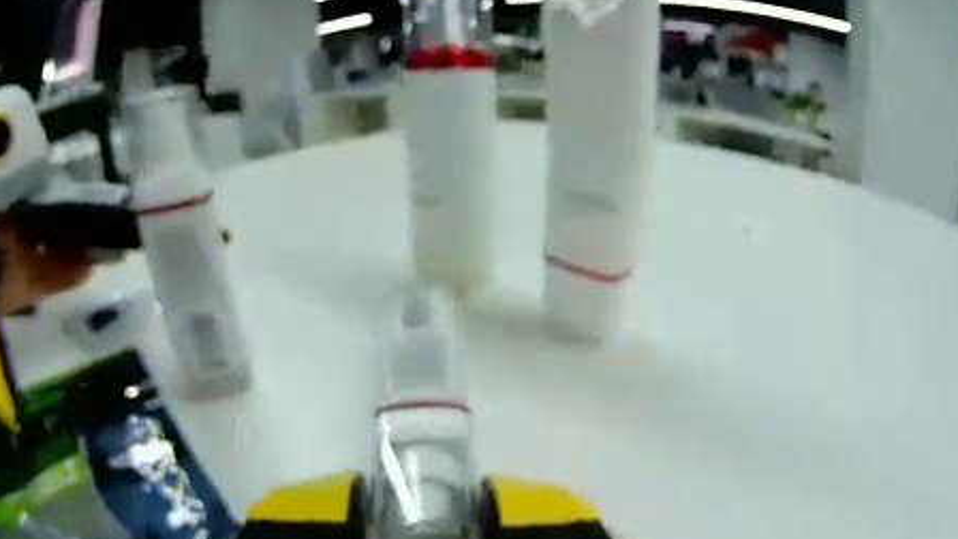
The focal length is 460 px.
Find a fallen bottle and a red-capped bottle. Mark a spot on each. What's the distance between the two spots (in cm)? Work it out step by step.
Fallen bottle: at (422, 428), depth ≈ 12.2 cm
Red-capped bottle: at (447, 163), depth ≈ 21.4 cm
Offset across the image ≈ 9.8 cm
Depth offset = 21.4 − 12.2 = 9.2 cm
Distance = √(offset across the image² + depth offset²) = √(9.8² + 9.2²) = 13.4 cm
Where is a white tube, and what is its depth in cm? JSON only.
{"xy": [595, 118], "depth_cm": 16.1}
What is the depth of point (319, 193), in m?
0.462
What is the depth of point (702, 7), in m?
3.578
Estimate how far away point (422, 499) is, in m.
0.103
